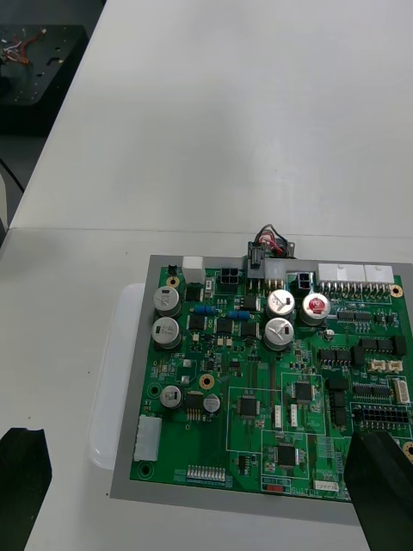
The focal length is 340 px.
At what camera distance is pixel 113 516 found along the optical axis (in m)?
0.303

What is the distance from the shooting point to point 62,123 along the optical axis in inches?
23.00

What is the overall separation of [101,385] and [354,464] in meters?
0.209

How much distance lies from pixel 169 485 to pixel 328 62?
701 mm

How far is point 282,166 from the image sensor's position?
491 mm

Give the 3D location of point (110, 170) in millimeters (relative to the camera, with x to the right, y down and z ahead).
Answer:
(-139, -162, 515)

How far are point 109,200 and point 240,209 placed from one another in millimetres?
187

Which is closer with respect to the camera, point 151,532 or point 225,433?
point 225,433

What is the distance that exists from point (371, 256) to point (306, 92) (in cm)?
33.3

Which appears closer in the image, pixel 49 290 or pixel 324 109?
pixel 49 290

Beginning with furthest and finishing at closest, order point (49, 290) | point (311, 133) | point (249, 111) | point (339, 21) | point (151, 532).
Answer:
point (339, 21)
point (249, 111)
point (311, 133)
point (49, 290)
point (151, 532)

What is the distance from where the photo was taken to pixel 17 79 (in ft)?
5.485

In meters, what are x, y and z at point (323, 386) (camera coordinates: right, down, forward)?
(0.076, 0.068, 0.210)

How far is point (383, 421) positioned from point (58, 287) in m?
0.367

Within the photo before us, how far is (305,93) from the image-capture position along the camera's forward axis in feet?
1.867

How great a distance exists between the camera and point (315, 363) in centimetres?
21.6

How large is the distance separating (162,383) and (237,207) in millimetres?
300

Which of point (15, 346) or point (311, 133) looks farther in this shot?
point (311, 133)

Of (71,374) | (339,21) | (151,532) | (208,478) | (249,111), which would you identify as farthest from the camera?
(339,21)

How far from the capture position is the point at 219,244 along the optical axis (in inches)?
17.00

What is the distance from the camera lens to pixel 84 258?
1.432 ft

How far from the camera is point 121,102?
599mm

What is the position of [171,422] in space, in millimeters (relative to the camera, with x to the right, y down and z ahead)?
(-18, 90, 207)
